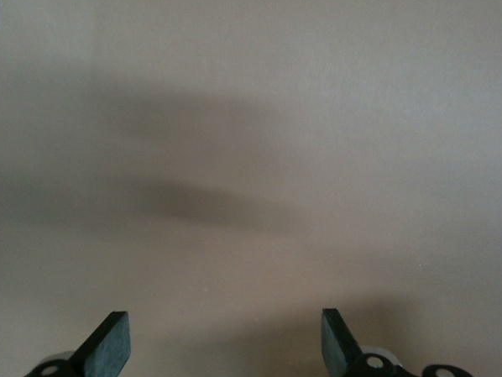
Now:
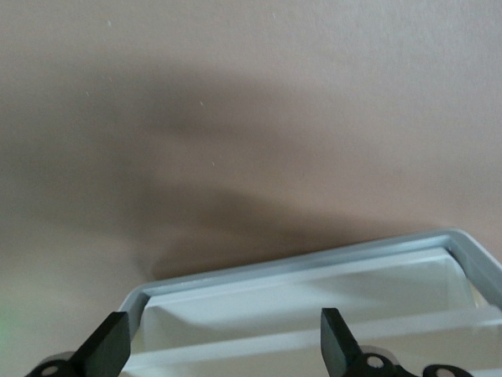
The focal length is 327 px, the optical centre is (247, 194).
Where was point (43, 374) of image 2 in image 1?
on the gripper
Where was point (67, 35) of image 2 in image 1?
[224, 322]
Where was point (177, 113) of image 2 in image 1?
[290, 362]
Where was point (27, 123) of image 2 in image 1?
[182, 365]
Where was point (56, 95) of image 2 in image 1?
[208, 351]
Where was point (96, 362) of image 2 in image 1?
on the gripper
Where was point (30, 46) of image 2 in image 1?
[197, 326]
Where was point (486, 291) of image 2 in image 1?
out of view
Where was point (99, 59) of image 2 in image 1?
[243, 334]
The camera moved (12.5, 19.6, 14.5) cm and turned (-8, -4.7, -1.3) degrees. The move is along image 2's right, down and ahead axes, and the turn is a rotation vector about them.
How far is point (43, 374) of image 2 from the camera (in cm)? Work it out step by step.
Same point in image 1: it moves with the camera, so can't triangulate
Depth by eye ≈ 10.1 cm
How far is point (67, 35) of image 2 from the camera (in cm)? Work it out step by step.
Same point in image 1: (224, 322)
Lens distortion: small
Without the rotation = (224, 322) rotated by (8, 4.7, 1.3) degrees = (249, 271)
Disparity in y = 271 - 35 = 236 px
Pixels from centre = 271 - 194 = 77 px
Depth = (focal length × move down - pixels from centre × move ahead) / disparity = (327 × 19.6 - 77 × 14.5) / 236 = (6409.2 - 1116.5) / 236 = 5292.7 / 236 = 22.4 cm
